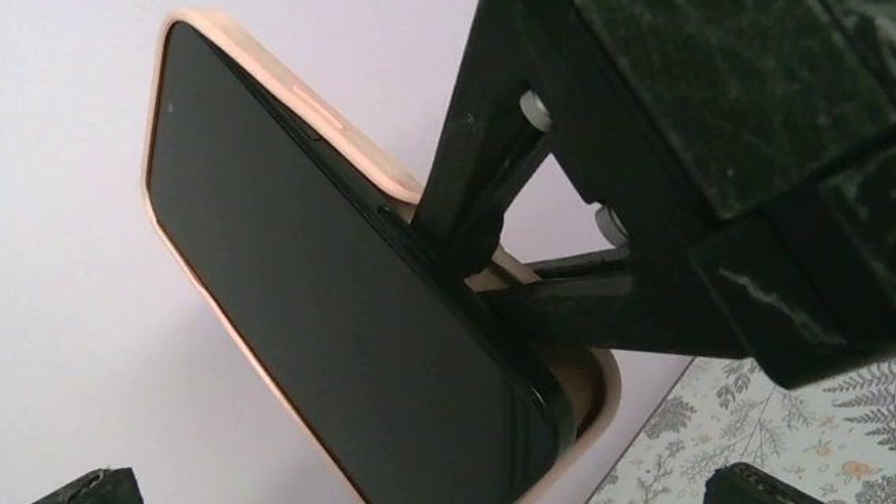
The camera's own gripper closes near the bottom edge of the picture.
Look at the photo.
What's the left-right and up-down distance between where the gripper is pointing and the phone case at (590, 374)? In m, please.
right 0.035 m and up 0.002 m
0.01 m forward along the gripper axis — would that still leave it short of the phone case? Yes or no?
yes
